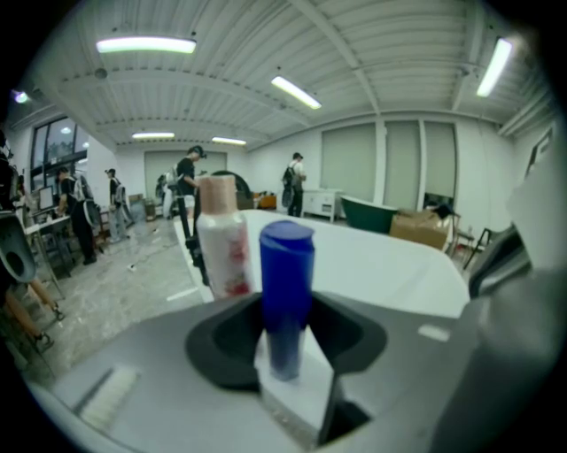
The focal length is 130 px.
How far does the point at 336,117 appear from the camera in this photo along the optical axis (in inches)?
107.29

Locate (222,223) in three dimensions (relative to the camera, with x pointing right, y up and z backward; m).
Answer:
(-0.048, 0.002, -0.099)

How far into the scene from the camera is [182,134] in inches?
133.12

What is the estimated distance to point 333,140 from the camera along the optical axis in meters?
3.217

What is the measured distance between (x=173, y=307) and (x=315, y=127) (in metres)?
4.833

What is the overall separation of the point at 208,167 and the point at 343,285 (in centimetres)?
613.5

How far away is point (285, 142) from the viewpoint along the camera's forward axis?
4.316 m

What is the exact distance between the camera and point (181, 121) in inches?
101.68

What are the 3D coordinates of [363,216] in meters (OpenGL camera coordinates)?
(1.617, 0.207, -2.466)

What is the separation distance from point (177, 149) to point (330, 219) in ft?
19.564

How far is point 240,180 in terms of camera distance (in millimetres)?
461

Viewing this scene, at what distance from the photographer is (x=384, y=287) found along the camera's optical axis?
25.3 centimetres

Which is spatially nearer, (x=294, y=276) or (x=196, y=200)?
(x=294, y=276)

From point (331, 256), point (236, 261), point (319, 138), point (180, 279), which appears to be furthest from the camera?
point (319, 138)

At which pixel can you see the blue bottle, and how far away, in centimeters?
(286, 284), 7.1 centimeters

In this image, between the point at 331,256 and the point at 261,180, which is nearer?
the point at 331,256

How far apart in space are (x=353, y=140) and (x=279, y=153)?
2.663 meters

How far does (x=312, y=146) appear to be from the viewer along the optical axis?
3.684 m
